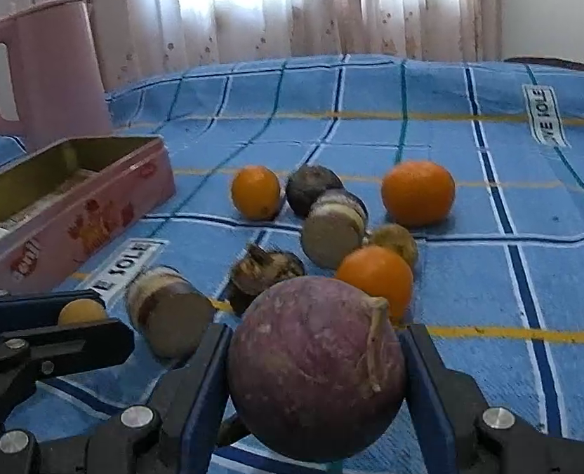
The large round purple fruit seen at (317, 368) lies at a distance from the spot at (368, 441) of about 25 millimeters.
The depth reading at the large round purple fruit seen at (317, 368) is 89 millimeters.
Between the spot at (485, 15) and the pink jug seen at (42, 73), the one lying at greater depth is the spot at (485, 15).
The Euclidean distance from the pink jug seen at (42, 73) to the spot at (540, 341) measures 603 millimeters.
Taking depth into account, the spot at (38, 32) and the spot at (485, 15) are 2327 millimeters apart.
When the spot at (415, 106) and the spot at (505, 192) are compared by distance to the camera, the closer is the spot at (505, 192).
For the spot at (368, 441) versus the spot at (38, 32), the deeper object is the spot at (38, 32).
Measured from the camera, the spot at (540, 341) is 158 millimeters away.
